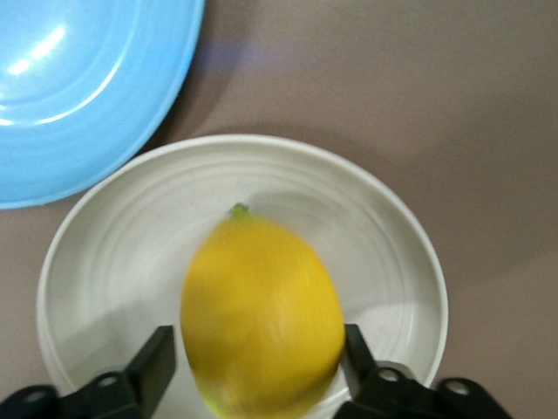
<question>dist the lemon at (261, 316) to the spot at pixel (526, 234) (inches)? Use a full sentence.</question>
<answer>The spot at pixel (526, 234) lies at a distance from the lemon at (261, 316) of about 6 inches.</answer>
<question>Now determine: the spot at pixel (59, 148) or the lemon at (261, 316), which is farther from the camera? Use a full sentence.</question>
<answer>In terms of distance to the camera, between the spot at pixel (59, 148) and the lemon at (261, 316) the larger belongs to the spot at pixel (59, 148).</answer>
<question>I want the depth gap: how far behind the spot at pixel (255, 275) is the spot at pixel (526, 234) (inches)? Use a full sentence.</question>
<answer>The extra depth of the spot at pixel (526, 234) over the spot at pixel (255, 275) is 2 inches.</answer>
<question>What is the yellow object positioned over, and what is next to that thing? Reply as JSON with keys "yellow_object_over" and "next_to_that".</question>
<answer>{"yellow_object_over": "white plate", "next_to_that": "blue dish"}</answer>
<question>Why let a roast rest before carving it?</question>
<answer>Resting helps the meat hold onto its juices when you cut it.</answer>
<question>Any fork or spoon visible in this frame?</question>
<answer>No, there's no cutlery in view.</answer>
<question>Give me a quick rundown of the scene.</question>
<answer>A yellow lemon is between two black gripper fingers, over a white plate. Part of a glossy blue dish shows at the upper left. Both dishes are on a plain brownish-grey surface.</answer>
